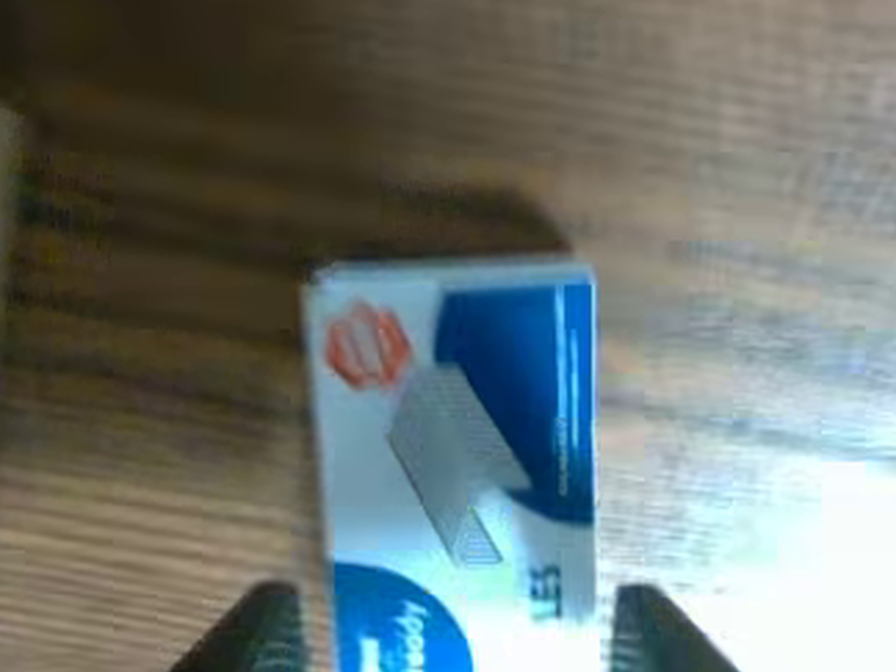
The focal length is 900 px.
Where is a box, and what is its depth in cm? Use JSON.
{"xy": [452, 341], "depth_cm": 9.5}
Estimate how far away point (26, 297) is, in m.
0.11
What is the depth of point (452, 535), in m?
0.10
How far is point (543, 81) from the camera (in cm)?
10.5
